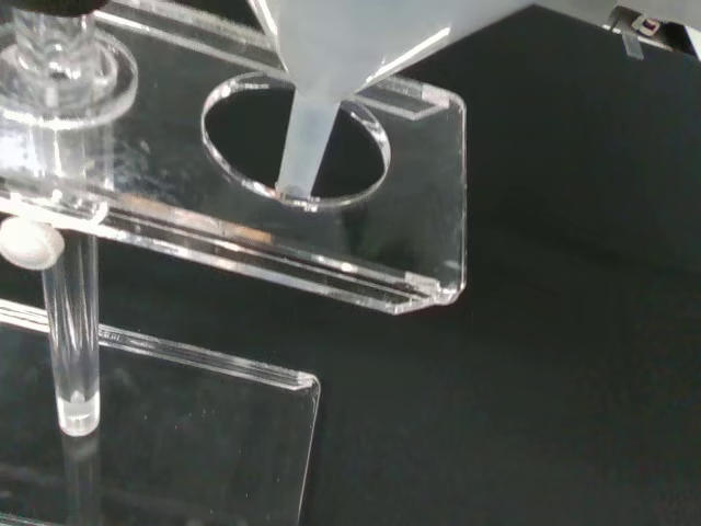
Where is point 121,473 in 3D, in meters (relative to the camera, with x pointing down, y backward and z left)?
(0.087, -0.279, 0.096)

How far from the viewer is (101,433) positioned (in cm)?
28.7

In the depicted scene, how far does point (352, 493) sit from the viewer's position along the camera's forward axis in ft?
0.99

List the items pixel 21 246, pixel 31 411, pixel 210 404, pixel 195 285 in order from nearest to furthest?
pixel 21 246 < pixel 31 411 < pixel 210 404 < pixel 195 285

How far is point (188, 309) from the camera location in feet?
1.12

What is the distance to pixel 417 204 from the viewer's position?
15.5 cm

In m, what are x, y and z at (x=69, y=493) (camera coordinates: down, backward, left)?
(0.092, -0.269, 0.113)

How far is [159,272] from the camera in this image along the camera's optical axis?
0.35 metres

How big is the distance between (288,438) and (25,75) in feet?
0.68

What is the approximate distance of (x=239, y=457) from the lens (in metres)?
0.30

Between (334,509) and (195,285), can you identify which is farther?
(195,285)

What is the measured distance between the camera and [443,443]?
0.33 m

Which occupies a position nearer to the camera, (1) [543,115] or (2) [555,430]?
(2) [555,430]

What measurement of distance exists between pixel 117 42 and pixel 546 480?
0.28m

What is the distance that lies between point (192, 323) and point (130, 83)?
196 millimetres

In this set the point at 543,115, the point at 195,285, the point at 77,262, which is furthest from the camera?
the point at 543,115

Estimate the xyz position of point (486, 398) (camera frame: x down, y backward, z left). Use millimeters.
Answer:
(72, -357, -71)

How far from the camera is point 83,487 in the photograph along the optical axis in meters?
0.27

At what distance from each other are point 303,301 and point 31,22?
0.24 metres

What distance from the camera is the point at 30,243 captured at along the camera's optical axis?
0.16 meters

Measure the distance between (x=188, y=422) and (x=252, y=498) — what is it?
0.145 ft

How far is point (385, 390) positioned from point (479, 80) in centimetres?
31.9

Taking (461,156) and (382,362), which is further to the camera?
(382,362)
